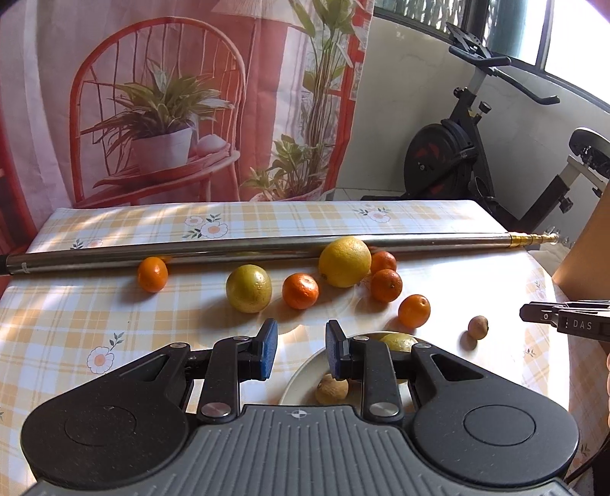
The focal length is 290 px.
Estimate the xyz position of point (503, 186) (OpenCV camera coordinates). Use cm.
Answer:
(95.8, -33.6, 105.8)

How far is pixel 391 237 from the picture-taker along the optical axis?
37.7 centimetres

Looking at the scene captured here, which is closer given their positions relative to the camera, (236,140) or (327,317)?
(327,317)

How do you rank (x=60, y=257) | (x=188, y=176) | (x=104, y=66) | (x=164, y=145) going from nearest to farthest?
(x=60, y=257) → (x=104, y=66) → (x=164, y=145) → (x=188, y=176)

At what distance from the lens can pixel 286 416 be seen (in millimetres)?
59

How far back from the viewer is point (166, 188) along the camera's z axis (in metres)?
0.586

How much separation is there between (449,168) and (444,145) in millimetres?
125

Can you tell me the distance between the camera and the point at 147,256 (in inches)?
11.91

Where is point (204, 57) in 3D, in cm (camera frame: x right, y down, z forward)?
(-19.8, -41.8, 46.3)

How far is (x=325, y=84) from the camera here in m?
0.764

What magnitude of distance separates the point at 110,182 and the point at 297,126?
550mm

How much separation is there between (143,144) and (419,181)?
4.031 ft

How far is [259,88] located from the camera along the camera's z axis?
620 millimetres

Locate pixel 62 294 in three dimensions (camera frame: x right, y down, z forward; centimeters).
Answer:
(-28.9, 4.4, 25.6)

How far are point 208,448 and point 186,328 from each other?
0.238 metres

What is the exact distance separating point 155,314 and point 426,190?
1313mm

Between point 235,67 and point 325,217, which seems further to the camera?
point 235,67

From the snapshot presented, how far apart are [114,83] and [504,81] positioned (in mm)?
1504

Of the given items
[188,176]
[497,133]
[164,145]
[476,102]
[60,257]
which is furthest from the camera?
[497,133]

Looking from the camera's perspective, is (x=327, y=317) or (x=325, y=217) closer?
(x=327, y=317)

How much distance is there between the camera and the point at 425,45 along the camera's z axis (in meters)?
1.059

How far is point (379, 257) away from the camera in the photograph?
1.117 ft

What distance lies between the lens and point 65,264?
0.272m
